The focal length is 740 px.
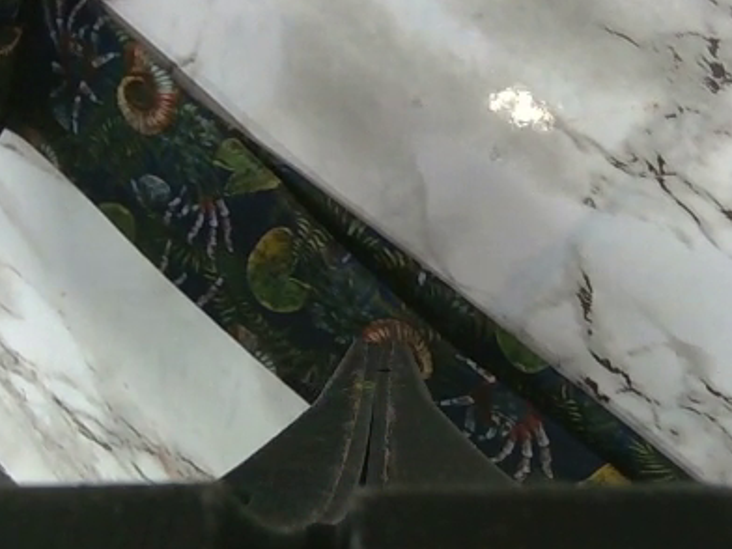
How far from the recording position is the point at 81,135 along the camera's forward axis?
20.0 centimetres

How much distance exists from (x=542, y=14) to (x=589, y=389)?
0.078 metres

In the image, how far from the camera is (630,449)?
153mm

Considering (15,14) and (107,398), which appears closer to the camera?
(15,14)

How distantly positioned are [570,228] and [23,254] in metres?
0.188

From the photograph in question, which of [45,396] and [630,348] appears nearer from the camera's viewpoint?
[630,348]

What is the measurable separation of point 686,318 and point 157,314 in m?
0.151

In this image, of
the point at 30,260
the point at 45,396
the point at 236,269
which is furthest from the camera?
the point at 45,396

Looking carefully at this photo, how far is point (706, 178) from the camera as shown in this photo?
0.419 feet

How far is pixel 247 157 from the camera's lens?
0.178 m

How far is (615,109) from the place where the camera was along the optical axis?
0.434ft

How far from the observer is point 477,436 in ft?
0.539

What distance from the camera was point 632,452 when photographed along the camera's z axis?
0.501 feet

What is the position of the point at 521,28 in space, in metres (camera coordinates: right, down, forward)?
(0.030, -0.047, 0.137)

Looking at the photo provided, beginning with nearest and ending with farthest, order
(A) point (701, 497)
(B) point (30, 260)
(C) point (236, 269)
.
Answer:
(A) point (701, 497) → (C) point (236, 269) → (B) point (30, 260)

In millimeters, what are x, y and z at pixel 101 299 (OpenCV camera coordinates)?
(-83, 8, 237)

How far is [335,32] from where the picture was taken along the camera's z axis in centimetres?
15.8

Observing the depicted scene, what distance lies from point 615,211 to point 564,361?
0.117ft

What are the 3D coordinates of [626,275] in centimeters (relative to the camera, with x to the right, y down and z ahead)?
(5.2, 0.0, 14.2)

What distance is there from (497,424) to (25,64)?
0.512 feet

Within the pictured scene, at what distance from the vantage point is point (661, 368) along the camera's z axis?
14.5 centimetres

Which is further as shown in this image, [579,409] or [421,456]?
[579,409]
